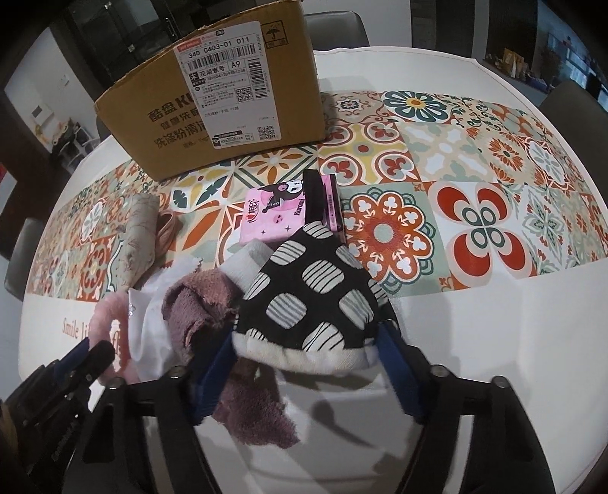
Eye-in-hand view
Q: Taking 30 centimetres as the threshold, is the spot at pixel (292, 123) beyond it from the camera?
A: No.
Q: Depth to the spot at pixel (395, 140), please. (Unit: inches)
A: Maybe 8.0 inches.
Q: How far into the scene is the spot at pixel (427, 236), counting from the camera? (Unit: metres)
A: Somewhere near 0.157 metres.
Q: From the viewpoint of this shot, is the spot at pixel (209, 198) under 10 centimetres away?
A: No.
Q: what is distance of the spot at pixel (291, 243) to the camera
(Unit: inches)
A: Looks like 4.8 inches.
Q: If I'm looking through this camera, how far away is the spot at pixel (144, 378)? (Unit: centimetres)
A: Estimated at 12.5 centimetres.
